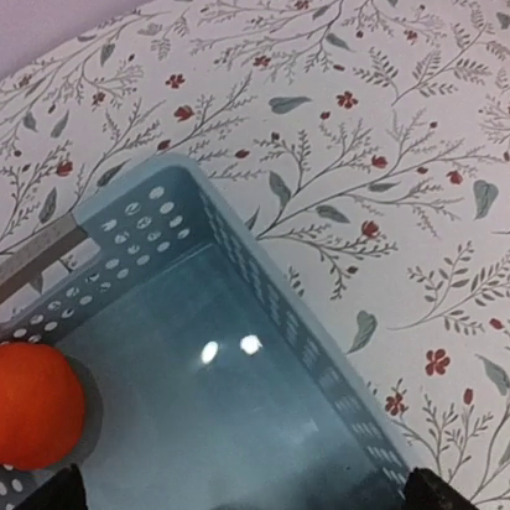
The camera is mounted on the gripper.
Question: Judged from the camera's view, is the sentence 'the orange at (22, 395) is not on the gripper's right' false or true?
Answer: True.

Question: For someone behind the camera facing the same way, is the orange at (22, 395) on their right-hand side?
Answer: No.

